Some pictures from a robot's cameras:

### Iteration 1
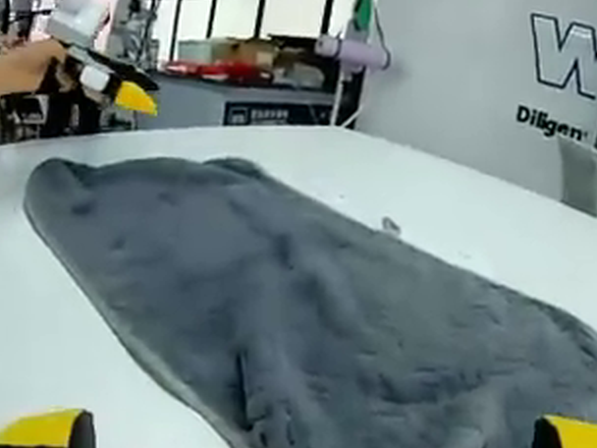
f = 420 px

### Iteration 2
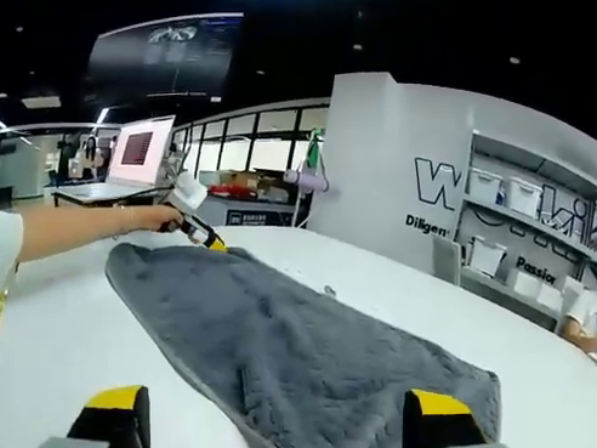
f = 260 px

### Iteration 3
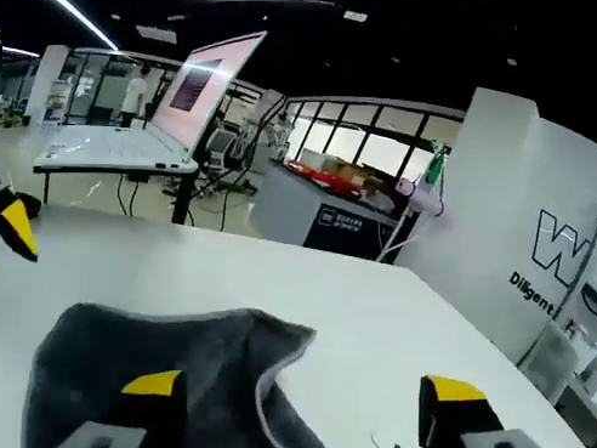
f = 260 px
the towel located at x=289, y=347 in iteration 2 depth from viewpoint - 28.0 centimetres
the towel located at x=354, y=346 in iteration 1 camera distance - 27.2 centimetres
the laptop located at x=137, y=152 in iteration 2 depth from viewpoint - 71.6 centimetres
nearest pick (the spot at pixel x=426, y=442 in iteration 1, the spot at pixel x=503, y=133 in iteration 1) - The spot at pixel x=426, y=442 in iteration 1
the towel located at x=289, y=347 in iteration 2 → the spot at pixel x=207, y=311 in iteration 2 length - 12.6 centimetres
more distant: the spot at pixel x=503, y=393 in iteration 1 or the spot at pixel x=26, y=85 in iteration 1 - The spot at pixel x=26, y=85 in iteration 1
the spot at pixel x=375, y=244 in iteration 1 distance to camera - 43.9 centimetres
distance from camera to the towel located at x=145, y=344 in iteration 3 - 18.9 centimetres
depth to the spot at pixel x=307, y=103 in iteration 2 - 376.7 centimetres
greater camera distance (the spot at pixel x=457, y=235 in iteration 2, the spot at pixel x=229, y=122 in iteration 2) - The spot at pixel x=229, y=122 in iteration 2
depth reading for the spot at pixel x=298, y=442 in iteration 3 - 14.9 centimetres
